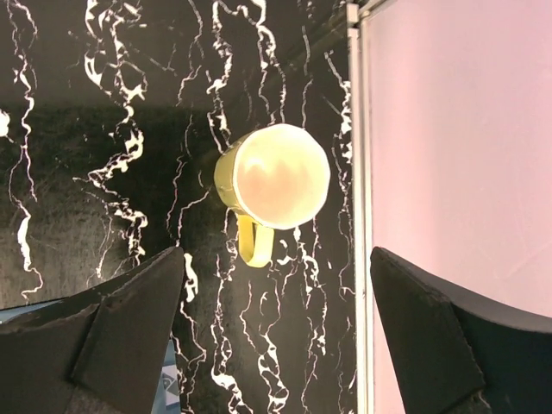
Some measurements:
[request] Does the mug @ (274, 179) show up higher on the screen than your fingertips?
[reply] Yes.
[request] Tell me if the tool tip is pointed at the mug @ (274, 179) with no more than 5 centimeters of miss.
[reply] No.
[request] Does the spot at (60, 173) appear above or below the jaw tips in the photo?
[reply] Above.
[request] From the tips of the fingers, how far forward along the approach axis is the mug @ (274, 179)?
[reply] 16.2 centimeters.
